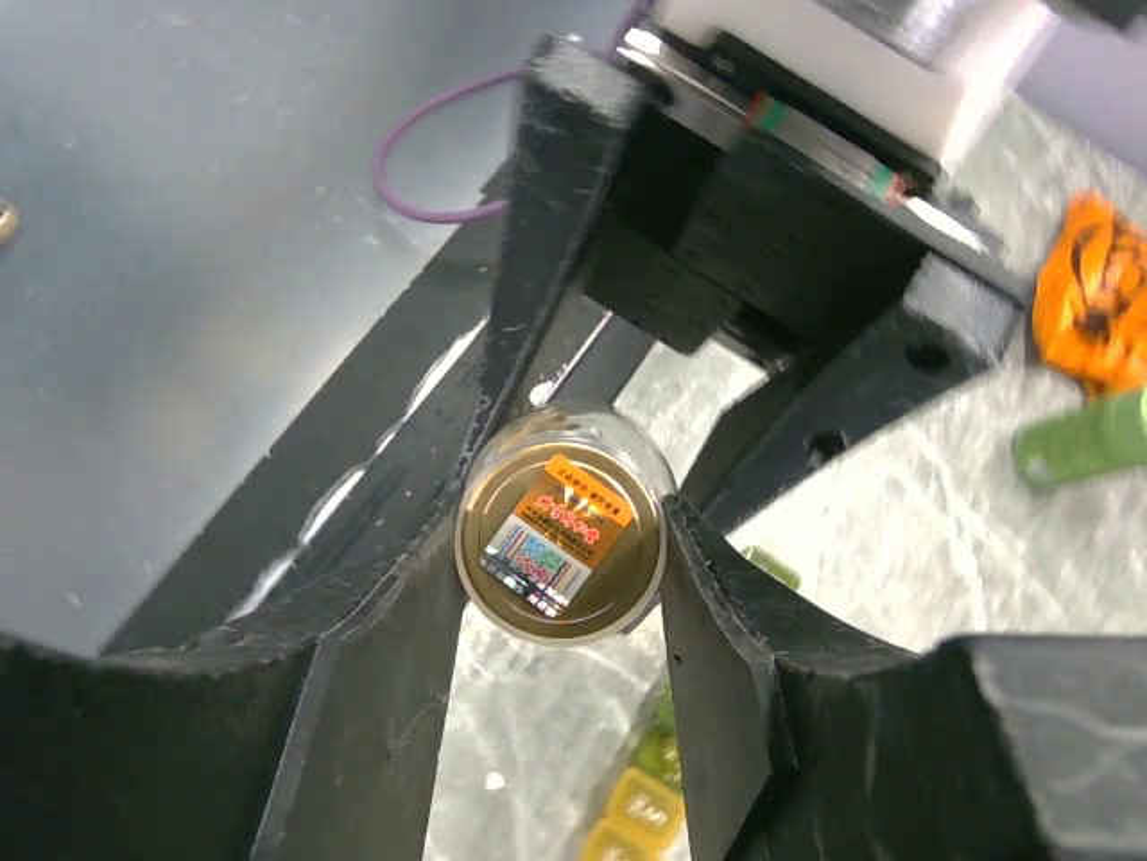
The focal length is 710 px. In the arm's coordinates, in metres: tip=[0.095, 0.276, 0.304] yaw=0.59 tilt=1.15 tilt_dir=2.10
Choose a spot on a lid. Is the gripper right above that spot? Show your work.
Lid: at (560, 533)
Going straight down, the gripper lands at: (561, 514)
Offset right in the picture ≈ -0.002 m
Offset up in the picture ≈ -0.006 m
Picture right, in the arm's axes = (cos(yaw), sin(yaw)) = (cos(0.59), sin(0.59)) = (0.831, 0.556)
Picture up, in the arm's axes = (-sin(yaw), cos(yaw)) = (-0.556, 0.831)
Move = offset right * picture right + offset up * picture up = -0.002 * (0.831, 0.556) + (-0.006) * (-0.556, 0.831) = (0.002, -0.006) m
Goal = tip + move = (0.095, 0.276) + (0.002, -0.006) = (0.097, 0.270) m
Distance to move = sqrt(0.002^2 + (-0.006)^2) = 0.006 m
Lined up (within 0.02 m)? 0.006 < 0.02, so yes
